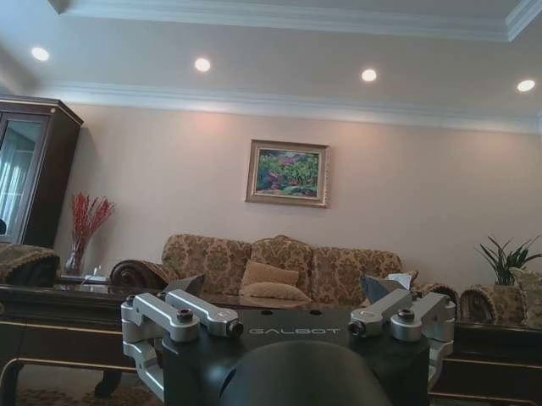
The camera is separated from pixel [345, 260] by 9.2 ft.
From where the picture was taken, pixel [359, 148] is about 11.1 ft away.
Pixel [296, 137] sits 11.2 ft from the camera.
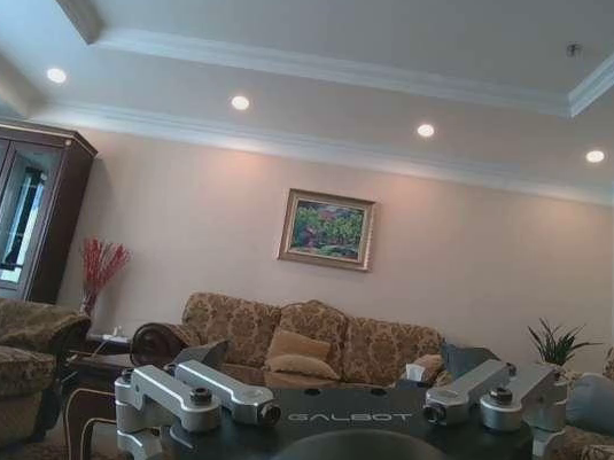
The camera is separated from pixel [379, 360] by 11.1 ft.
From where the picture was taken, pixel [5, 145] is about 12.0 ft away.
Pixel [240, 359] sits 10.2 ft from the camera.
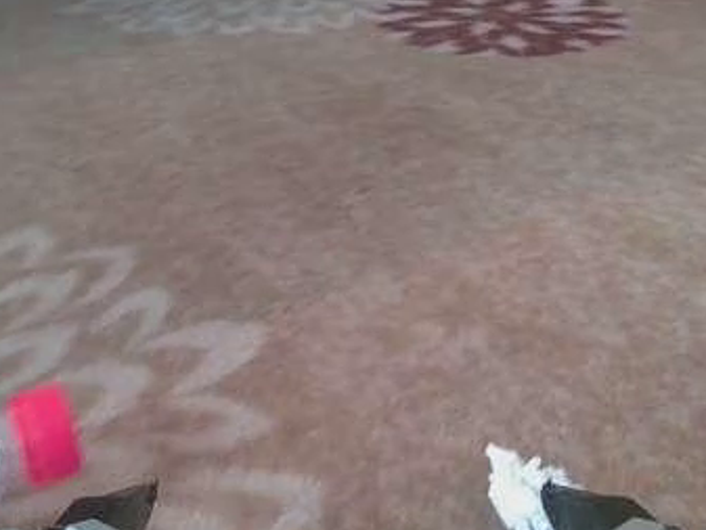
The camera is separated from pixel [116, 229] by 1.5 ft.
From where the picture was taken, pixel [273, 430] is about 1.0 ft away.
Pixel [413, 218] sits 1.5 ft from the camera.
